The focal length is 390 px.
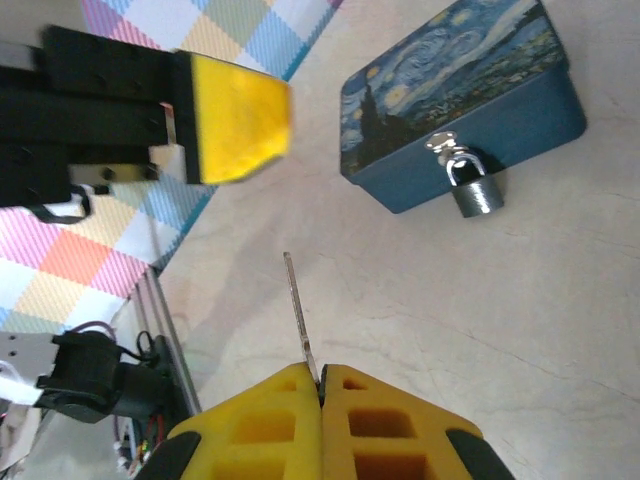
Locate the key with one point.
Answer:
(297, 302)

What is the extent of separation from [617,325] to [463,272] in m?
0.101

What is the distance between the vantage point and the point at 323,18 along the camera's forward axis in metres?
0.754

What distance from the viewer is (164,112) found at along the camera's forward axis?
7.46 inches

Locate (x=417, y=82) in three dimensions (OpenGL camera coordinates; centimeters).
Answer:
(8.2, 12.7, -31.3)

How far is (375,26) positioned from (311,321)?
16.98 inches

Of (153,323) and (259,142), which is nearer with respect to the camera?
(259,142)

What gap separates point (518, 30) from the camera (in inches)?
10.35

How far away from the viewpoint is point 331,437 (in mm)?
61

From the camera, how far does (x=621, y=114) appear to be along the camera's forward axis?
0.267m

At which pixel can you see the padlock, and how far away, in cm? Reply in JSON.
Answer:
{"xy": [477, 193], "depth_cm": 29.2}

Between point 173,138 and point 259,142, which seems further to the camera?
point 173,138

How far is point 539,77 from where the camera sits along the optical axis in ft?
0.781

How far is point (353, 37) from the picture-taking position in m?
0.590

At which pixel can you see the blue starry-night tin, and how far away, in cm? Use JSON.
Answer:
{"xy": [455, 90], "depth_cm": 28.0}

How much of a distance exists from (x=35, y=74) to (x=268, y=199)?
40.2cm

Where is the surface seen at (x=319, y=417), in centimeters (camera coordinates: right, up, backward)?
(0.1, -3.0, -6.7)

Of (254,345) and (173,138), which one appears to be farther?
(254,345)

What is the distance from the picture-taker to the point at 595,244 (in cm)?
24.4

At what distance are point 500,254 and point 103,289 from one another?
721 mm
